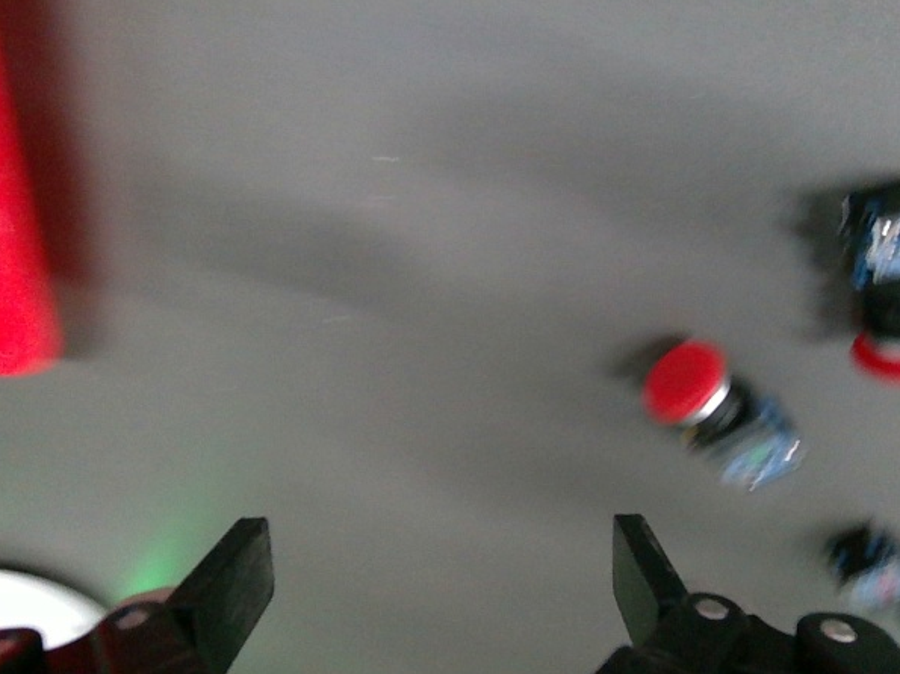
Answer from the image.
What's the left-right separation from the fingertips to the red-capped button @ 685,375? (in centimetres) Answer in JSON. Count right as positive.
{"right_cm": 10.6}
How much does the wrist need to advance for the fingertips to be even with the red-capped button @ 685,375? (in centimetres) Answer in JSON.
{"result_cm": 11.3}
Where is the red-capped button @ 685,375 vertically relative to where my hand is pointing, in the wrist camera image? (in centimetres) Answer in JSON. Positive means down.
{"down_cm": -3.3}
